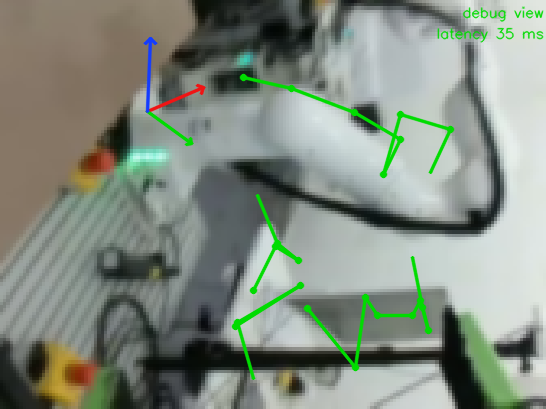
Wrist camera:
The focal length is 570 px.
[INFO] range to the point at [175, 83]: 323 centimeters
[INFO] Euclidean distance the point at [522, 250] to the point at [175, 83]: 218 centimeters
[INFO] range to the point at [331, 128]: 93 centimeters
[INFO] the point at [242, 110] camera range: 103 centimeters
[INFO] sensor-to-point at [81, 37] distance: 75 centimeters
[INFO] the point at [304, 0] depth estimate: 279 centimeters
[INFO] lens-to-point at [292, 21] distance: 273 centimeters
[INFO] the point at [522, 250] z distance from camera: 299 centimeters
